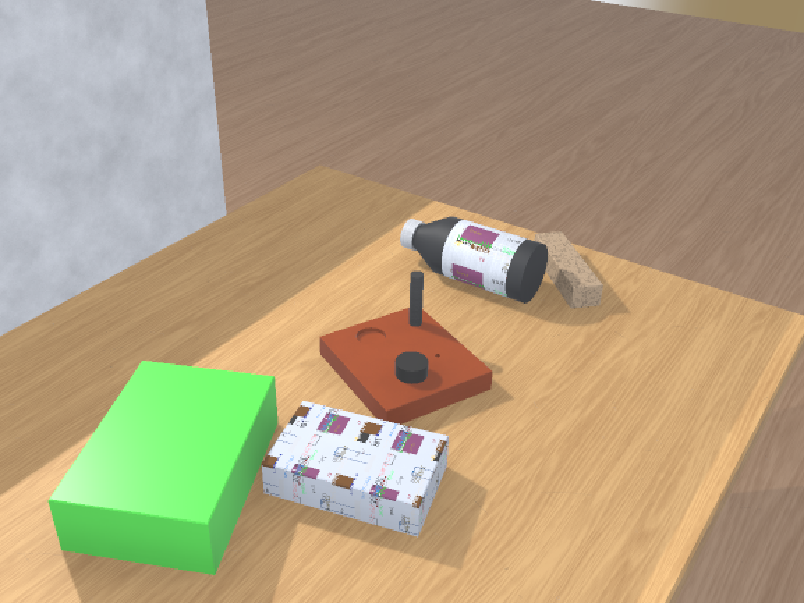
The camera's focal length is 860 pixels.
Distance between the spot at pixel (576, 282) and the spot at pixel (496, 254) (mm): 79 mm
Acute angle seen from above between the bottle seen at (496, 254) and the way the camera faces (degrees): 58°
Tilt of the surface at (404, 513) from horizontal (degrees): 90°
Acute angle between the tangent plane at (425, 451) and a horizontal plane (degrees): 0°
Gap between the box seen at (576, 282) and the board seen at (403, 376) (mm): 135 mm
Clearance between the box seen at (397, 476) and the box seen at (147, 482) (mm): 10 mm
